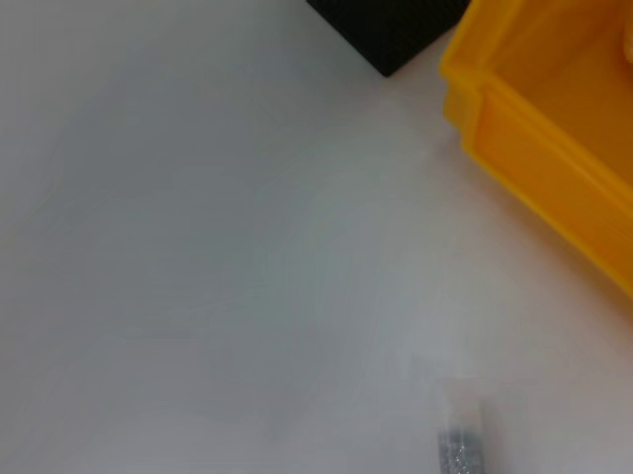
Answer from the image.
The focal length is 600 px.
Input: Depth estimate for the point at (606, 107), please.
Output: 9.2 inches
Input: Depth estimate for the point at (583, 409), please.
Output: 8.0 inches
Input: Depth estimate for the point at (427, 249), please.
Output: 8.8 inches
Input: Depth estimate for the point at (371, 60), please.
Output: 9.6 inches
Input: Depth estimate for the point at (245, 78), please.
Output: 9.9 inches
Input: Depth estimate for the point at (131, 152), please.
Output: 9.5 inches
